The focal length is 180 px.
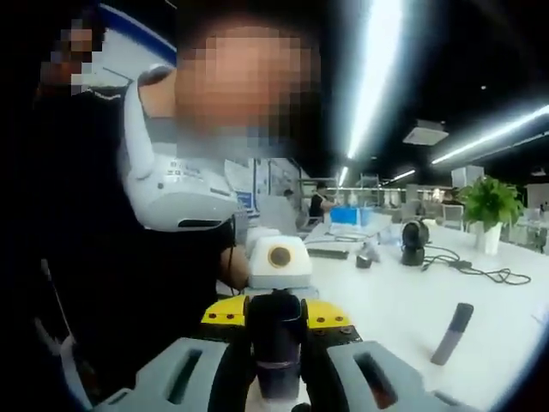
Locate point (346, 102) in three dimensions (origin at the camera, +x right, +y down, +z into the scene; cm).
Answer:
(100.9, -171.2, 237.6)

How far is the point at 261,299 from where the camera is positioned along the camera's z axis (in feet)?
0.305

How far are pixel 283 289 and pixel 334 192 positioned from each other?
492.1cm

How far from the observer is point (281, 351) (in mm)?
79

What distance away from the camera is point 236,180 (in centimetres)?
227.0

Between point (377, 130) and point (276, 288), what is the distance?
158.21 inches

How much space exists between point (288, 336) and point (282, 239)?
142 mm

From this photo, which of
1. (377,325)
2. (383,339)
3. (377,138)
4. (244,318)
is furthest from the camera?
(377,138)

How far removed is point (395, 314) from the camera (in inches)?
9.29

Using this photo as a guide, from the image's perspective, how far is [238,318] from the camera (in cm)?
7.7

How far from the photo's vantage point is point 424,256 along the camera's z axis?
0.435 metres

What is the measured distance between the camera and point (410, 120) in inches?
97.32

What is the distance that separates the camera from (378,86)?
1755mm

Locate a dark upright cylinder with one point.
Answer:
(452, 334)

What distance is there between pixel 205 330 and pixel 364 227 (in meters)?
1.359

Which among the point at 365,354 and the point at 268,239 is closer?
the point at 365,354

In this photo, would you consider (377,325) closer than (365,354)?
No

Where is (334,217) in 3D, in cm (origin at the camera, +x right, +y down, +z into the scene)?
(40.8, 4.8, 138.9)
